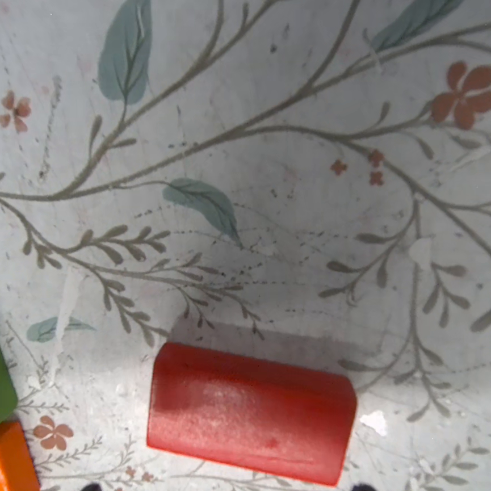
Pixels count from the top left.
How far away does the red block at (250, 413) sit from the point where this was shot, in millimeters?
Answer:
111 mm
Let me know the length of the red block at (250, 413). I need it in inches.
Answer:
2.3 in
